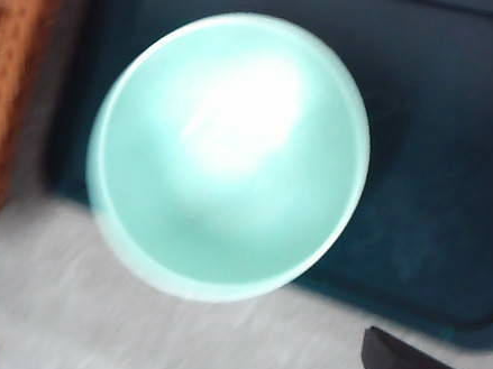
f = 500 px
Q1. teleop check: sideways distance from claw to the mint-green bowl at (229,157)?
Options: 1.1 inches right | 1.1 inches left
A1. 1.1 inches right

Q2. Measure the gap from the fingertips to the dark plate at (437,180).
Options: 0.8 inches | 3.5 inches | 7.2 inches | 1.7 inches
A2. 7.2 inches

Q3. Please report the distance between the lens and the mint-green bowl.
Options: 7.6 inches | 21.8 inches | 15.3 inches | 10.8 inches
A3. 10.8 inches

